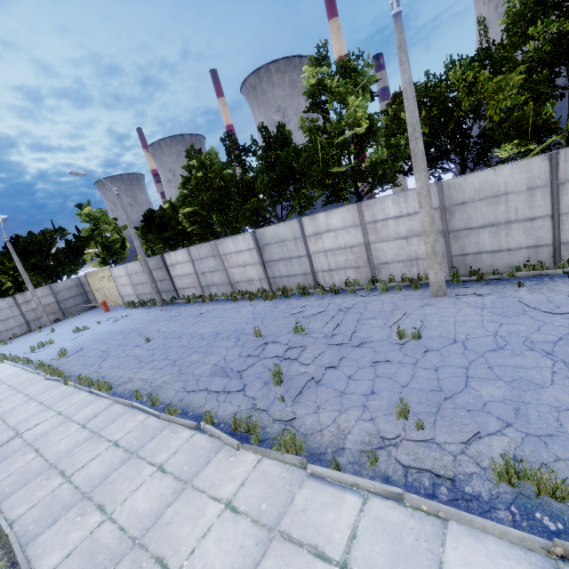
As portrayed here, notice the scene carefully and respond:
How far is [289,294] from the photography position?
48.2 feet

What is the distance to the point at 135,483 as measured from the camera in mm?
5512

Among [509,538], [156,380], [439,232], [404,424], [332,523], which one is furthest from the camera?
[439,232]

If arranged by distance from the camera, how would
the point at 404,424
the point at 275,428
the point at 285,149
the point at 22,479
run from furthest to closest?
the point at 285,149 > the point at 22,479 > the point at 275,428 > the point at 404,424

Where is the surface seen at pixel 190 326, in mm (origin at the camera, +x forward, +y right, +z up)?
(14562, -4801, -2162)

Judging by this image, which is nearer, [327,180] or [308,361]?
[308,361]

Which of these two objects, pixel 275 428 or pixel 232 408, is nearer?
pixel 275 428

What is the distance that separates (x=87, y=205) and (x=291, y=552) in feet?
128

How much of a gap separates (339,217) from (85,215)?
105 ft

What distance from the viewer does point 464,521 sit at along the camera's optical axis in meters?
3.42

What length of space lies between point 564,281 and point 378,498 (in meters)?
8.97

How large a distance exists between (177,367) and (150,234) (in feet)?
61.1

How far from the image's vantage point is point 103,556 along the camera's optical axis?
4289 millimetres

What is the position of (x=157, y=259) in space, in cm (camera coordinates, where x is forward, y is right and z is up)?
(2131, -949, 190)

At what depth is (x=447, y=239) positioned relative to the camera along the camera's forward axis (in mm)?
10766

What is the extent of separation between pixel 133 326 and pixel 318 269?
40.2 ft

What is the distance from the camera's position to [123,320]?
20656 millimetres

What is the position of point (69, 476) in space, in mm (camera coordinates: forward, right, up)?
(6191, -4673, -4189)

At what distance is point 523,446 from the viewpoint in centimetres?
417

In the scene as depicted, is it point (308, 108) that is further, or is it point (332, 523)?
point (308, 108)

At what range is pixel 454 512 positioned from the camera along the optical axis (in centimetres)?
348

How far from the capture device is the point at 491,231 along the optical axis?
995cm

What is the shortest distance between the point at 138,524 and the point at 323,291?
34.6 ft
